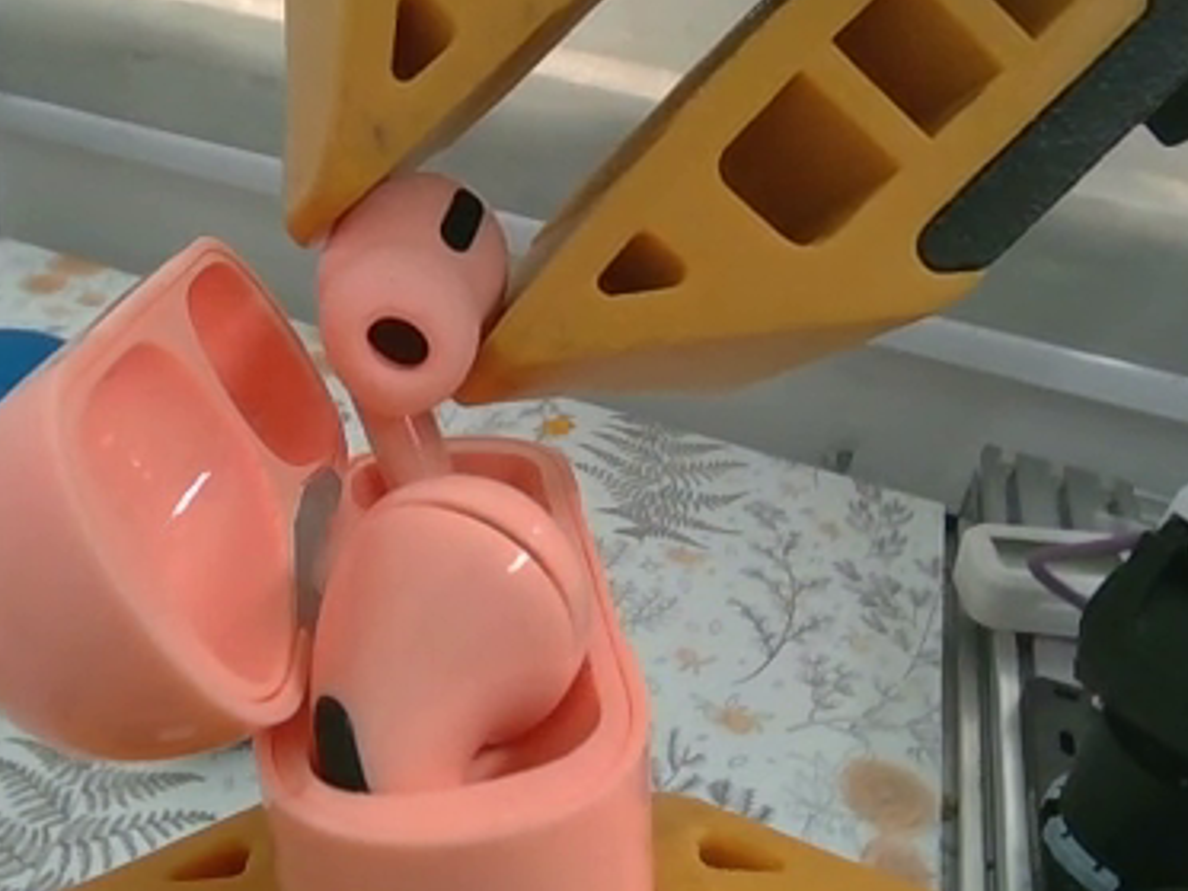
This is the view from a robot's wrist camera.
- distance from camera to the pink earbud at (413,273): 9.1 centimeters
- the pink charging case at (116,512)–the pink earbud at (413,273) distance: 3.7 centimeters
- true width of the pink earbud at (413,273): 1.2 centimeters
